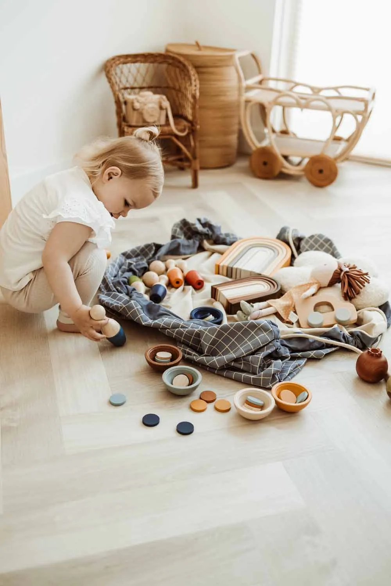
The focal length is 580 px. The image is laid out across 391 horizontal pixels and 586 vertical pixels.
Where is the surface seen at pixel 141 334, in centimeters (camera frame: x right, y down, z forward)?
(-16, 13, 175)

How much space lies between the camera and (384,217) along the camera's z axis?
8.77ft

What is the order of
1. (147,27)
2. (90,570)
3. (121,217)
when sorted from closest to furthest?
1. (90,570)
2. (121,217)
3. (147,27)

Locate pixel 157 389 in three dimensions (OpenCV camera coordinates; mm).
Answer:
(-99, 254, 1524)

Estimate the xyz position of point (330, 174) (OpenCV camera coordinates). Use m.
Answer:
(0.69, -0.61, 2.97)

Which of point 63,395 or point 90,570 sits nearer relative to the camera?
point 90,570

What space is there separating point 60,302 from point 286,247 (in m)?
0.93

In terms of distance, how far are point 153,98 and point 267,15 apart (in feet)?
2.88

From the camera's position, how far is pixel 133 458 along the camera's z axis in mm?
1299

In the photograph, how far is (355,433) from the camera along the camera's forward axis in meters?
1.39

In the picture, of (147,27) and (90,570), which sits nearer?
(90,570)

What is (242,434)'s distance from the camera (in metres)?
1.38

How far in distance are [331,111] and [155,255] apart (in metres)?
1.28

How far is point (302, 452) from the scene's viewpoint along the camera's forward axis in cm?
133

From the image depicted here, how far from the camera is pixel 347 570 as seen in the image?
1062 mm

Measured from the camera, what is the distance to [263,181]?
123 inches

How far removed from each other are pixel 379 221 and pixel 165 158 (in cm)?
109

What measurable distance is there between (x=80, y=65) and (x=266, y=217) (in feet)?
3.86

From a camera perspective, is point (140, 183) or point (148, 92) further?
point (148, 92)

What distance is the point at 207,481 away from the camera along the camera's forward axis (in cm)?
125

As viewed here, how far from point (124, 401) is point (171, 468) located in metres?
0.25

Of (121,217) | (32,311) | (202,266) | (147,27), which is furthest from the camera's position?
(147,27)

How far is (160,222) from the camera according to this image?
255 cm
